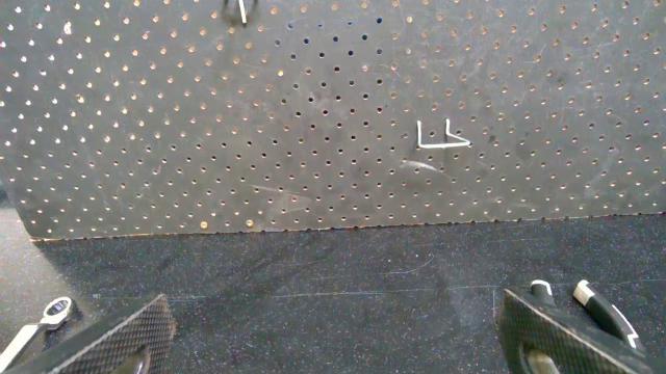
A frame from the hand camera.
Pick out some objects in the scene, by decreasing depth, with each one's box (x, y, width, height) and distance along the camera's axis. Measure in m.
silver wrench: [0, 297, 75, 76], 0.293 m
black and white marker: [573, 279, 71, 71], 0.246 m

